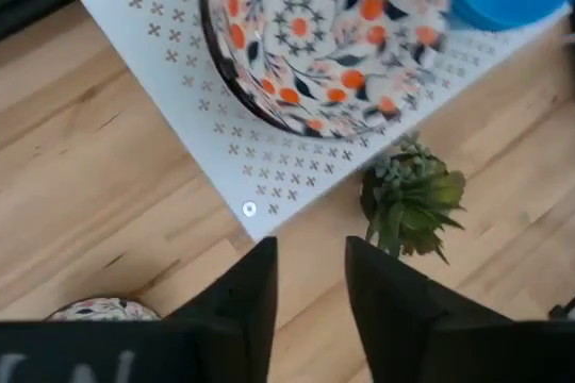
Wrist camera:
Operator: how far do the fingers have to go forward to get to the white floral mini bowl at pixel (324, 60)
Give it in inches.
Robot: 4.9
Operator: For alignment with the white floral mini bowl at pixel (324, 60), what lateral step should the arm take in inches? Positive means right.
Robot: +0.6
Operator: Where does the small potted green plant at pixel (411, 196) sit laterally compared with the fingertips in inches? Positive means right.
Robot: +4.5
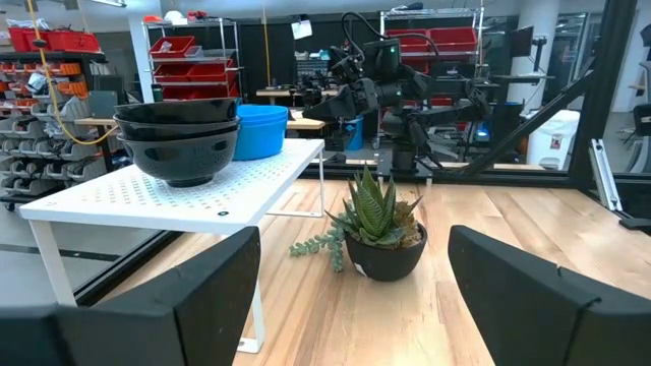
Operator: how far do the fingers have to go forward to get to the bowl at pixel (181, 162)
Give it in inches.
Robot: 7.8
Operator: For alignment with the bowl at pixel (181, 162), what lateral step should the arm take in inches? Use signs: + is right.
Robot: -5.8
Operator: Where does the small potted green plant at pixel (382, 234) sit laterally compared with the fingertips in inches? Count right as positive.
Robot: +2.0
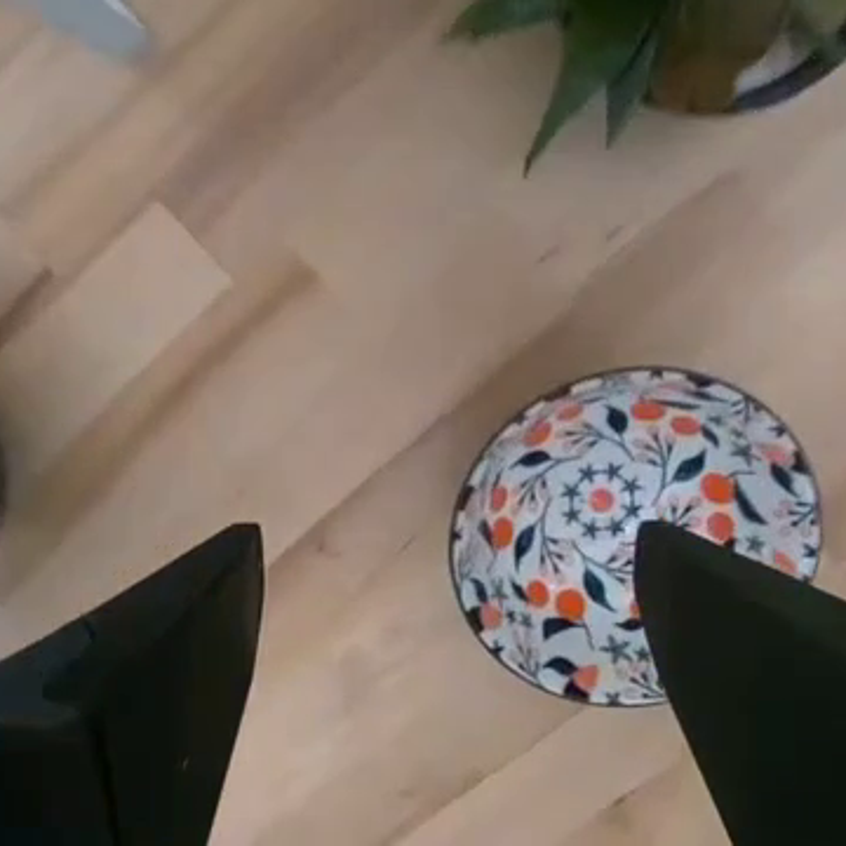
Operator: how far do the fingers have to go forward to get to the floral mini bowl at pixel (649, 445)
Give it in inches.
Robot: 6.7
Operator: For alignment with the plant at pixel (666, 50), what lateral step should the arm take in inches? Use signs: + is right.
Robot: +2.4
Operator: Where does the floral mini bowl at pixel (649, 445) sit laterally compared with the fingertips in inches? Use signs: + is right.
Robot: +3.5
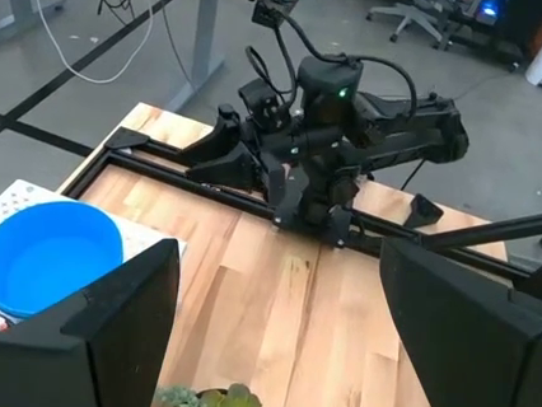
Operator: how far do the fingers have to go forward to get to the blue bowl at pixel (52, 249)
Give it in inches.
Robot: 10.6
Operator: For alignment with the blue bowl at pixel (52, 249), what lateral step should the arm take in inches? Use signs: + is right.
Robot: -8.1
